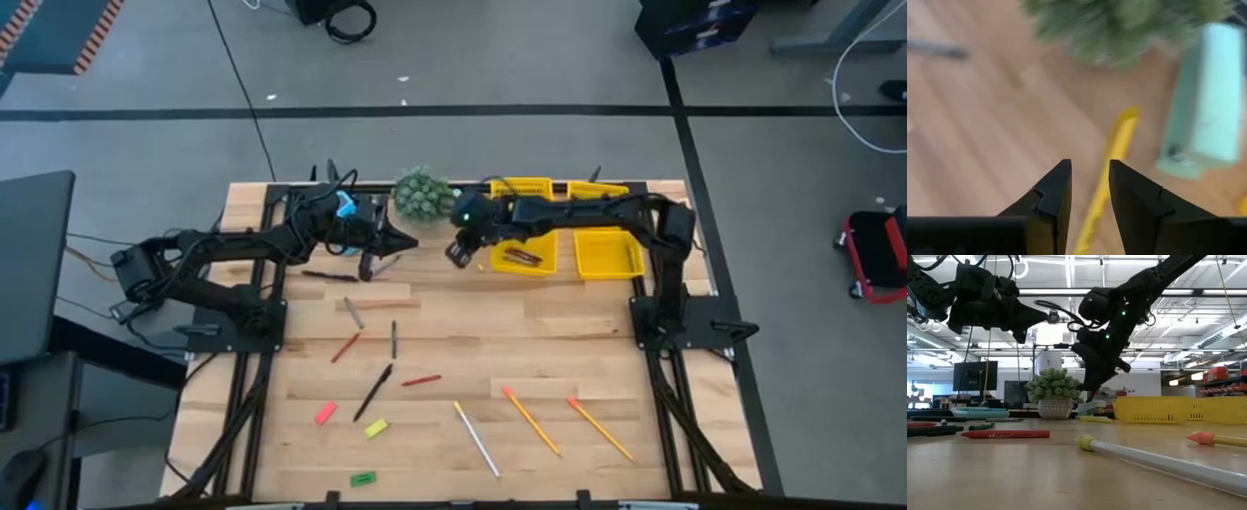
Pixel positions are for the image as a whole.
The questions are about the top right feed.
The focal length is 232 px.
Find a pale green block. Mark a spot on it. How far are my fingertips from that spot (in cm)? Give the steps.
Where the fingertips would meet: at (1094, 168), depth ≈ 10.9 cm
Pale green block: at (1204, 103), depth ≈ 14.0 cm
Forward = object depth − fingertip depth = 14.0 − 10.9 = 3.1 cm
Right of the fingertips ≈ 7.0 cm
Down from the fingertips ≈ -3.4 cm
Straight-line distance = √(forward² + right² + down²) = √(3.1² + 7.0² + (-3.4)²) = 8.4 cm
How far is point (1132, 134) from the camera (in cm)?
18.6
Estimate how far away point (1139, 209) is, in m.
0.072
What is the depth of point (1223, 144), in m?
0.131
